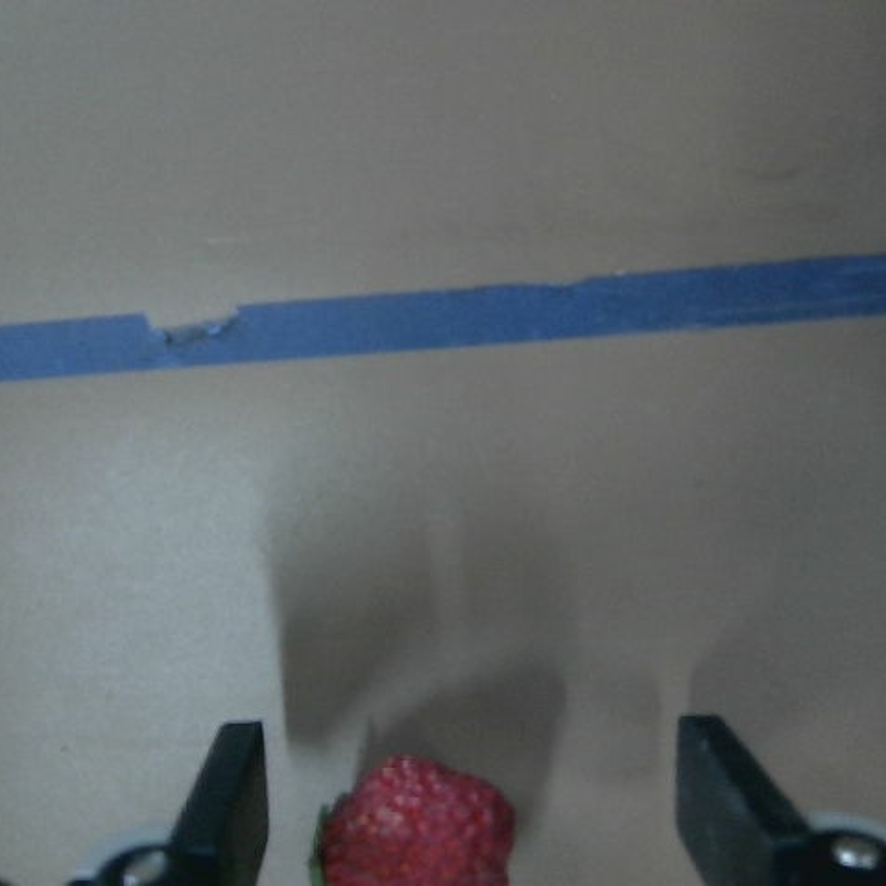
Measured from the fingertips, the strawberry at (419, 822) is 1.1 in away.
